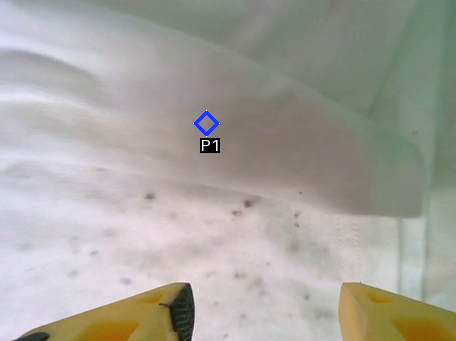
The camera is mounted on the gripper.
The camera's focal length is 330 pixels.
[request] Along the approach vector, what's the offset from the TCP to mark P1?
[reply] 30mm.
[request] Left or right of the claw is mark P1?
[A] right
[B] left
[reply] B
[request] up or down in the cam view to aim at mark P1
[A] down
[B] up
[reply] B
